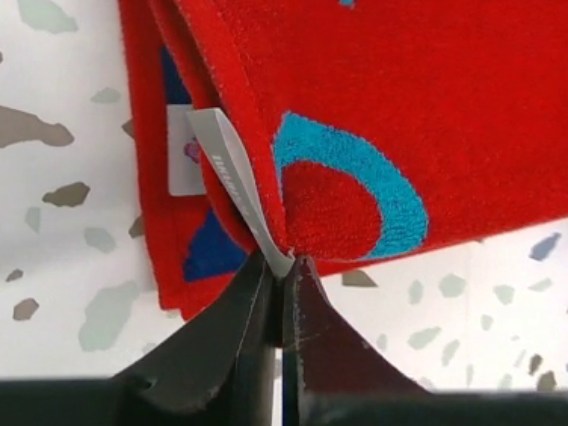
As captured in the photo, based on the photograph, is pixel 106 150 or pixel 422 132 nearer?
pixel 106 150

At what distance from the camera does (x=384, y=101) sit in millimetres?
196

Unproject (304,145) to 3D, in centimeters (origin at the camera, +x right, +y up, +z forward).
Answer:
(0.7, 2.1, 18.5)

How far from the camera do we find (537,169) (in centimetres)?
23.3

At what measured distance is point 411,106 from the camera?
0.659 feet

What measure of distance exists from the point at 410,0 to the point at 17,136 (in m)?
0.130

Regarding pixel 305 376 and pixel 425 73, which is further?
pixel 425 73

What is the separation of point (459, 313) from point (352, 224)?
0.354 feet

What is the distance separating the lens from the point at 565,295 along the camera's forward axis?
304 mm

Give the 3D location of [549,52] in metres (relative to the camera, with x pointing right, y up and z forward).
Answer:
(0.104, 0.063, 0.221)

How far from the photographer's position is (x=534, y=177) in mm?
233

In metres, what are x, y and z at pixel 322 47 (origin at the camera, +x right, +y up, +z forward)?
(0.012, 0.053, 0.184)

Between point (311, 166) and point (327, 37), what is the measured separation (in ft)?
0.136

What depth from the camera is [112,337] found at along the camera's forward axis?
20.8 cm

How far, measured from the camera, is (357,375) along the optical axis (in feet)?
0.252

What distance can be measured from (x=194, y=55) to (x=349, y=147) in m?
0.063

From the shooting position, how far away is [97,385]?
3.5cm

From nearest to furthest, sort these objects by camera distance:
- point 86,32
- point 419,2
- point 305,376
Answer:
point 305,376 < point 86,32 < point 419,2

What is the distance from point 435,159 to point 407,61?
37 millimetres

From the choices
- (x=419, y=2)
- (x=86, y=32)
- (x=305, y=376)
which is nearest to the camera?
(x=305, y=376)

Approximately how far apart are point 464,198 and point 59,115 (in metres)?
0.143

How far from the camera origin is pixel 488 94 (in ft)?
0.703
